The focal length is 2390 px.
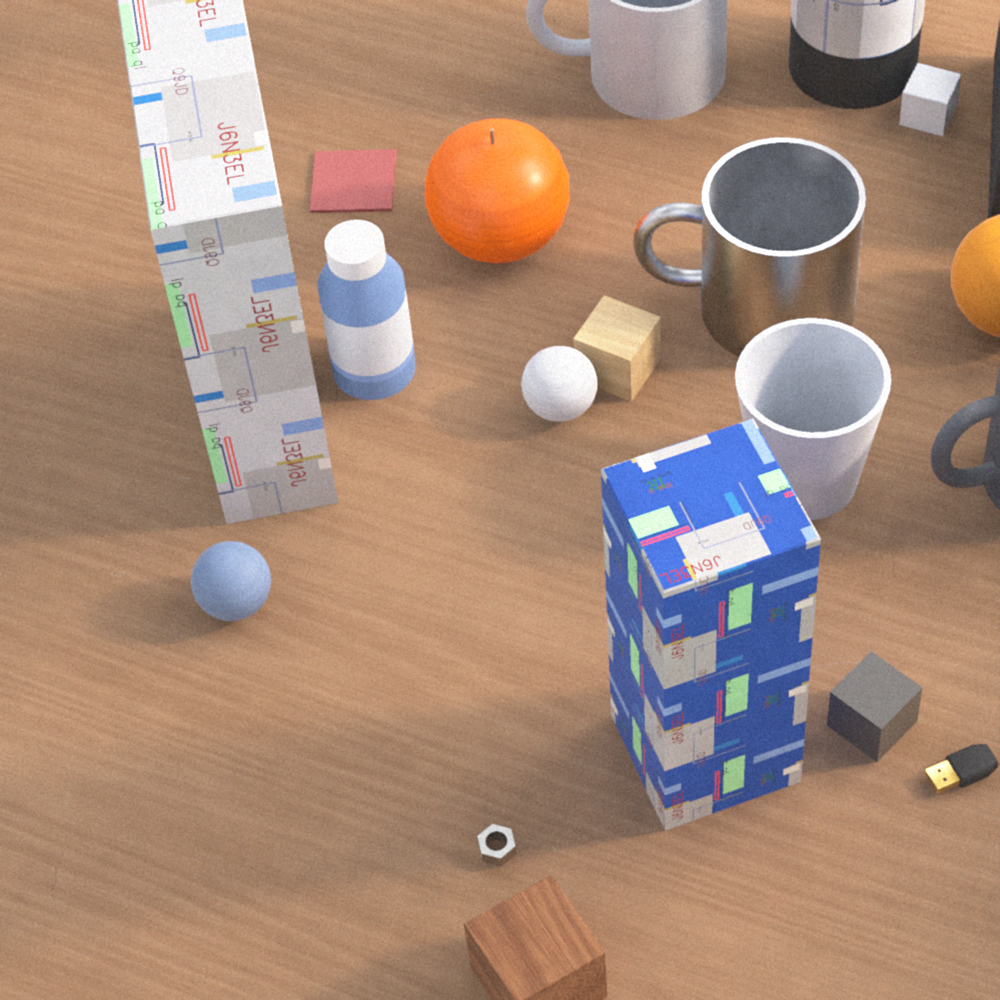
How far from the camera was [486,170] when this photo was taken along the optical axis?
1.283 meters

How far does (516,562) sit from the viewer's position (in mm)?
1216

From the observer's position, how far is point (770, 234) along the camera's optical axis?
1318 millimetres

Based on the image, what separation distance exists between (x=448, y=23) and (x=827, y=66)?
239 millimetres

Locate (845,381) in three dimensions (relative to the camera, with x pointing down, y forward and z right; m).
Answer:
(-0.060, 1.208, 0.175)

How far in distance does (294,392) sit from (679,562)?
27.6cm

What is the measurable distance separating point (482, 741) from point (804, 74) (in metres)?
0.475

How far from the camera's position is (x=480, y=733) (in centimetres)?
115.7

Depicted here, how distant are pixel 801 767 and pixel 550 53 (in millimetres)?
519

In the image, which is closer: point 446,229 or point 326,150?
point 446,229

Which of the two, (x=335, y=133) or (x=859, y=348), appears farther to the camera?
(x=335, y=133)

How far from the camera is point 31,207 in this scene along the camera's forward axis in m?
1.386

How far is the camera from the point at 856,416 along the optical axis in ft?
3.983

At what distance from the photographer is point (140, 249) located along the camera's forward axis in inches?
53.59

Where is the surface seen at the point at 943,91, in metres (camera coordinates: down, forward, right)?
(-0.233, 1.361, 0.253)

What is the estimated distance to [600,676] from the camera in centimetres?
117.2

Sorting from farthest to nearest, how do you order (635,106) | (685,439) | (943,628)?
(635,106) > (685,439) > (943,628)

